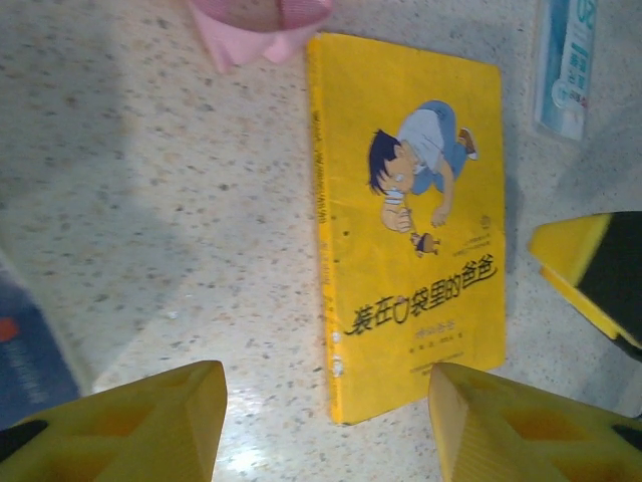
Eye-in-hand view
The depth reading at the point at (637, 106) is 0.441 m.
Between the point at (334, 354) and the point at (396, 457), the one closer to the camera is the point at (334, 354).
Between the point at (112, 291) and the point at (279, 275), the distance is 0.077 m.
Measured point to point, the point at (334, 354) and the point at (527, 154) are 0.239 m apart.
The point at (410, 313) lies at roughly 0.234 m from the camera.
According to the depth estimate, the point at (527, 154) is 0.322 m from the camera.
